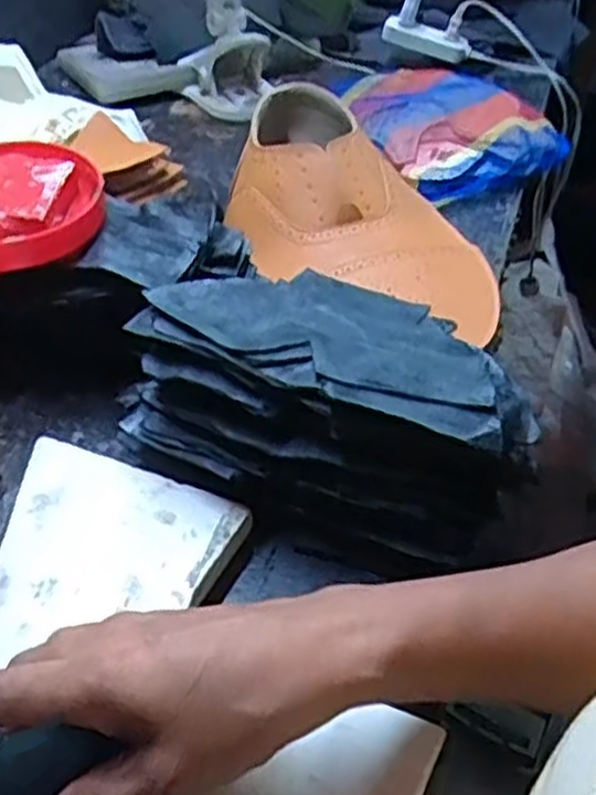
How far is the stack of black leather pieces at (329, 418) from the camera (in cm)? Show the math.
Opposite edges: (145, 298), (532, 467)
Actual size ≈ 22.9 cm
Size in pixels = √((532 - 145)² + (467 - 298)²) = 422 px
Focal length ≈ 830 px
Distance from the camera = focal length × actual size / size in pixels = 830 × 22.9 / 422 = 45.0 cm
